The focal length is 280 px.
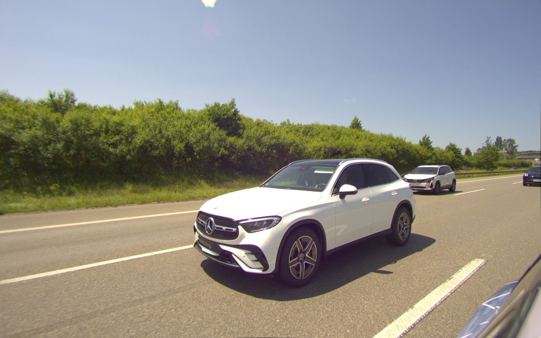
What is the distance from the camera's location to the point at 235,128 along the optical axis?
1068 inches

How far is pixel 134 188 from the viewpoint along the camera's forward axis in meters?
15.6

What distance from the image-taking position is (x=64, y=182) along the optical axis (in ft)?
51.9

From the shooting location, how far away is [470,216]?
8.34 meters

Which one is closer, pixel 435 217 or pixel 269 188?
pixel 269 188

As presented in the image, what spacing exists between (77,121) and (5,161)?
383cm

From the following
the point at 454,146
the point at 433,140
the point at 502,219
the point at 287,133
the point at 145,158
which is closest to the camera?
the point at 502,219

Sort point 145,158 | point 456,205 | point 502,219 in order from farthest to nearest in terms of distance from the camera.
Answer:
point 145,158 > point 456,205 > point 502,219

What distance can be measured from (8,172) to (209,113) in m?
16.2

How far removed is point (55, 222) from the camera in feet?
24.5

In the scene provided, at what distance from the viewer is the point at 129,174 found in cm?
1900

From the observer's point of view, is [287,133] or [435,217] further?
[287,133]

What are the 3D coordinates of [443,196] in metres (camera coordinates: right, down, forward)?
(8.99, 1.49, 14.20)

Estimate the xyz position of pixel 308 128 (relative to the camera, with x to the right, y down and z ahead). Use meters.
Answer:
(6.00, -5.17, 40.00)

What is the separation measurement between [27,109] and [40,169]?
3.93 metres

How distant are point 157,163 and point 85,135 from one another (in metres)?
5.55

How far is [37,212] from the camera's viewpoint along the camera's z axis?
949 cm

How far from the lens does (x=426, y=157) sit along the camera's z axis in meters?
59.0

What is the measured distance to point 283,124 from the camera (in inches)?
1679

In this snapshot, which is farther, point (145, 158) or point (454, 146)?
point (454, 146)

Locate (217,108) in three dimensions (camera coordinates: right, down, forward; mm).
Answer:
(-4677, -5239, 26342)

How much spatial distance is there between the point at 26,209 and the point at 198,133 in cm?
1365

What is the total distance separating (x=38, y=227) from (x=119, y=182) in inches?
432
